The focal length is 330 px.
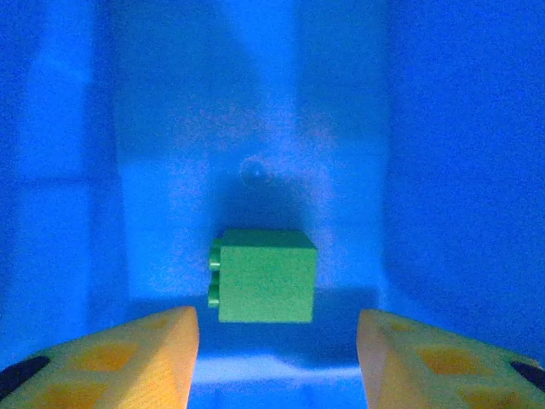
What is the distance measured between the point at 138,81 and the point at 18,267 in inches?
3.49

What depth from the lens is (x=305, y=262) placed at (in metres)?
0.128

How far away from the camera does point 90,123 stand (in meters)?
0.127

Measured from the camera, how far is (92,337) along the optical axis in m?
0.070

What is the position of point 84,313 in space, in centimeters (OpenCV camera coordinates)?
(-7.1, 4.1, 12.4)

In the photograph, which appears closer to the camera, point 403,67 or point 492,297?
point 492,297

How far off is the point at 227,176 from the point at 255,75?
0.047m

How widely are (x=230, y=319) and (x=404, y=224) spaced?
0.083 metres

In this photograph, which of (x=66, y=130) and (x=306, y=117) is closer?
(x=66, y=130)

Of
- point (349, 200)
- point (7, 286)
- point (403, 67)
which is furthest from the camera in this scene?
point (349, 200)

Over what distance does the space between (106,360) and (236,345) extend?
0.338 ft

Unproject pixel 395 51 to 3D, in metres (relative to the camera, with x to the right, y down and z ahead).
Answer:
(0.053, -0.066, 0.143)

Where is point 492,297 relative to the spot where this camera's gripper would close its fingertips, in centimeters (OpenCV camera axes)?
(6.3, -0.7, 0.3)

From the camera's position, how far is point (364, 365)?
87 mm

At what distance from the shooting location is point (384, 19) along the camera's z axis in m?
0.148

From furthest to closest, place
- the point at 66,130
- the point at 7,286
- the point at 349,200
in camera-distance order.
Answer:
1. the point at 349,200
2. the point at 66,130
3. the point at 7,286

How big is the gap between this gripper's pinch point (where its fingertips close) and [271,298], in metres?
0.036

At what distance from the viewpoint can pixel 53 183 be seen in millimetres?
107

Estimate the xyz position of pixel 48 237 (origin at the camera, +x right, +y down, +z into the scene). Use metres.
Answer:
(-0.072, 0.011, 0.105)

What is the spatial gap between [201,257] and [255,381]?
6.8 cm

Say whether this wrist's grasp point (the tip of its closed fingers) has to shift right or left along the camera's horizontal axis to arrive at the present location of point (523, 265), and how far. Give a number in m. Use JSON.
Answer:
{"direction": "right", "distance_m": 0.064}

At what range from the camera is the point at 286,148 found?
0.153 metres

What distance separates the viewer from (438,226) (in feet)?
0.396

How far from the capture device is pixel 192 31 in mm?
143

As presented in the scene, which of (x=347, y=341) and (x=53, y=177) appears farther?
(x=347, y=341)

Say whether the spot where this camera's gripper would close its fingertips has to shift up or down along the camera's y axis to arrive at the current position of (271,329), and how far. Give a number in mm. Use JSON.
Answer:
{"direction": "down", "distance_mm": 28}
